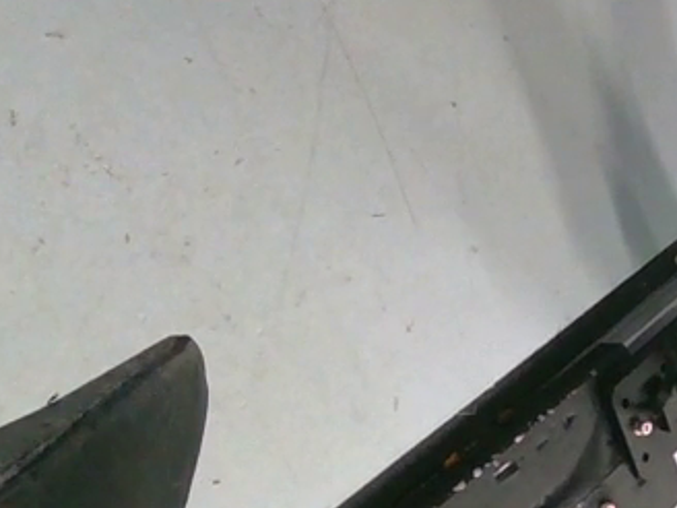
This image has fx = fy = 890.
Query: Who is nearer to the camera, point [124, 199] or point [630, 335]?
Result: point [124, 199]
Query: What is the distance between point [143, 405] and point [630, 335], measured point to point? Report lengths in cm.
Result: 45.5 cm
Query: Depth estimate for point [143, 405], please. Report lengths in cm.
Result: 12.8 cm
